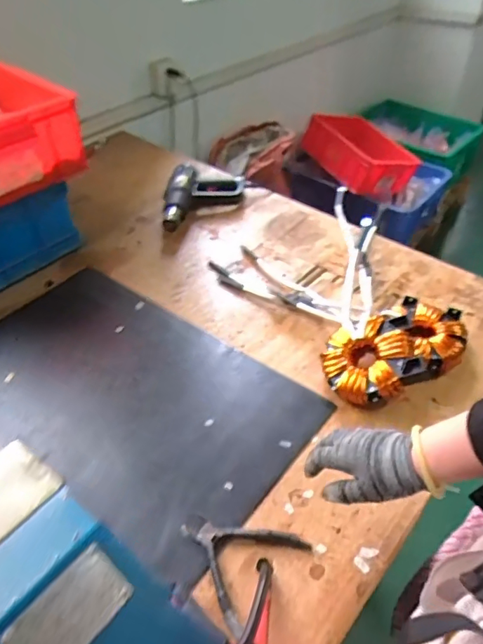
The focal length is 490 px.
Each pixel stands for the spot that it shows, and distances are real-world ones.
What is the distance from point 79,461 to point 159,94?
1.18 meters

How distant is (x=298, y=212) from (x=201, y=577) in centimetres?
80.5

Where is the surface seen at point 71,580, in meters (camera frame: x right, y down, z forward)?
(-0.127, 0.193, 0.368)

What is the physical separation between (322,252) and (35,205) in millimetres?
574

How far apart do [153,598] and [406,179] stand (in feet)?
6.30

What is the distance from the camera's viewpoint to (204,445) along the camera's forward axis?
0.70m

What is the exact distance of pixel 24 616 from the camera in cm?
34.7

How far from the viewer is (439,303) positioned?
0.90 m

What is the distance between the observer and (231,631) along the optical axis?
21.03 inches

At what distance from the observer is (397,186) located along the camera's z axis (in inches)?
77.63

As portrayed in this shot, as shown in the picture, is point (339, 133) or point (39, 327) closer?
point (39, 327)

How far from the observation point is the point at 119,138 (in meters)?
1.43

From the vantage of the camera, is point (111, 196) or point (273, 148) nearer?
point (111, 196)

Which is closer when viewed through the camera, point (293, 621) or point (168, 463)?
point (293, 621)

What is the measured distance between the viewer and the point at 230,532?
60.0 cm

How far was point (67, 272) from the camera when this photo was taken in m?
1.01

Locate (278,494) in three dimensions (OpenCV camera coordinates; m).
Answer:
(0.048, 0.227, 0.648)

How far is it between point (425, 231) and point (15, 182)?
178.7 centimetres

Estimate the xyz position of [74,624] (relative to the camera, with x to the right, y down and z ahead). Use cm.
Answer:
(-12.2, 22.0, 35.9)

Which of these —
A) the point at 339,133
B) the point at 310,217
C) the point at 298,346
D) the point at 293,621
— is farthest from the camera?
the point at 339,133

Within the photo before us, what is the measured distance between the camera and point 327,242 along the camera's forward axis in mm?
1043

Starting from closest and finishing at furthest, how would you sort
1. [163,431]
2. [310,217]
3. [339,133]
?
[163,431]
[310,217]
[339,133]

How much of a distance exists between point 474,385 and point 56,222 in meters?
0.81
